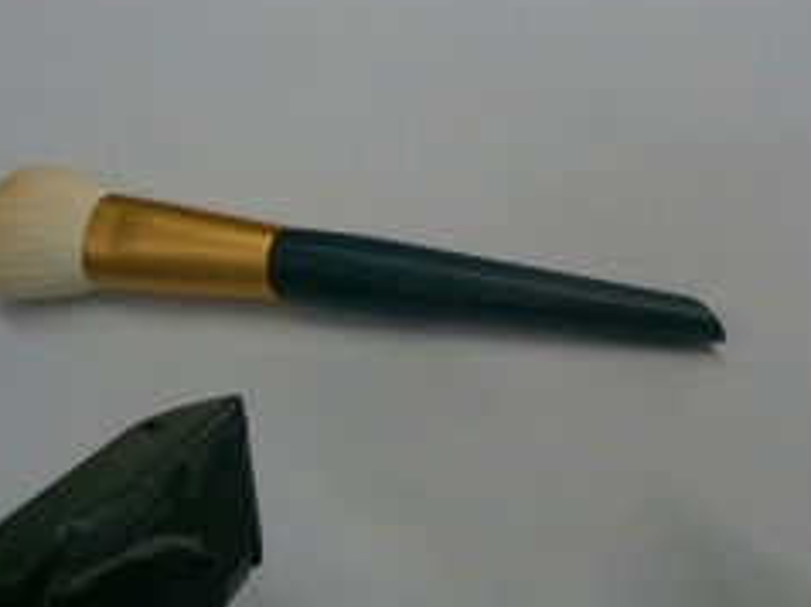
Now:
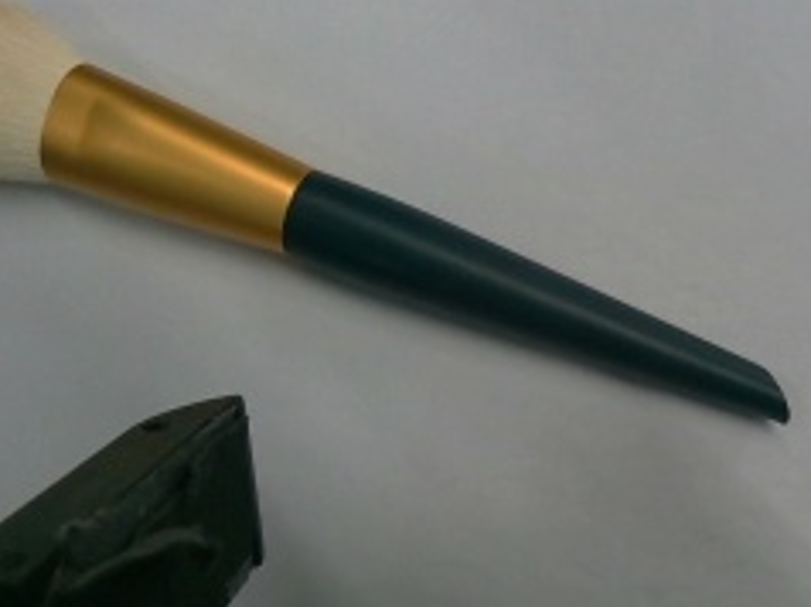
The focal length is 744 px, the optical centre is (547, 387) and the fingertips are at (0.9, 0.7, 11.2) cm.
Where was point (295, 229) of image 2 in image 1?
[276, 270]
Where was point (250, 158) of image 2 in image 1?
[237, 227]
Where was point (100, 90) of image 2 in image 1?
[123, 205]
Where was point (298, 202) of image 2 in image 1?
[275, 248]
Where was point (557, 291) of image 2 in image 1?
[500, 272]
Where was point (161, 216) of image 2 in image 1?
[176, 291]
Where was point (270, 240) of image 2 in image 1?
[260, 286]
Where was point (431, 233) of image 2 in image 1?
[385, 249]
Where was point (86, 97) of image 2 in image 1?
[113, 211]
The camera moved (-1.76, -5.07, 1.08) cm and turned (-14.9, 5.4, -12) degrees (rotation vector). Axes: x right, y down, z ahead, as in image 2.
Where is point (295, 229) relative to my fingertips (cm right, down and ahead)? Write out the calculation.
In image 1: (276, 270)
Lens distortion: small
Corrected for the turn = (276, 270) rotated by (14.9, -5.4, 12) degrees = (221, -22)
Disparity in y = -22 - 229 = -251 px
Pixels from centre = -22 - 387 = -409 px
Depth = (focal length · move down - pixels from centre · move ahead) / disparity = (744 · (-5.07) - (-409) · 1.08) / (-251) = (-3772.08 - (-441.72)) / (-251) = -3330.36 / (-251) = 13.3 cm
Right of the camera = (x - centre x) · depth / focal length = (295 - 547) · 13.3 / 744 = -4.5 cm
Down from the camera = (y - centre y) · depth / focal length = (229 - 387) · 13.3 / 744 = -2.8 cm
From the fingertips = (right, down, depth) - fingertips = (-4.5, -2.8, 13.3) - (0.9, 0.7, 11.2) = (-5.4, -3.5, 2.1) cm
Is that point where the fingertips would close? no
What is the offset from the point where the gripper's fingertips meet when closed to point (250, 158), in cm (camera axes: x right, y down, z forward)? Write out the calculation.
In image 1: (237, 227)
Lens distortion: small
Corrected for the turn = (237, 227) rotated by (14.9, -5.4, 12) degrees = (180, -88)
Disparity in y = -88 - 158 = -246 px
Pixels from centre = -88 - 387 = -475 px
Depth = (focal length · move down - pixels from centre · move ahead) / disparity = (744 · (-5.07) - (-475) · 1.08) / (-246) = (-3772.08 - (-513)) / (-246) = -3259.08 / (-246) = 13.2 cm
Right of the camera = (x - centre x) · depth / focal length = (250 - 547) · 13.2 / 744 = -5.3 cm
Down from the camera = (y - centre y) · depth / focal length = (158 - 387) · 13.2 / 744 = -4.1 cm
From the fingertips = (right, down, depth) - fingertips = (-5.3, -4.1, 13.2) - (0.9, 0.7, 11.2) = (-6.2, -4.8, 2.0) cm
Is that point where the fingertips would close? no
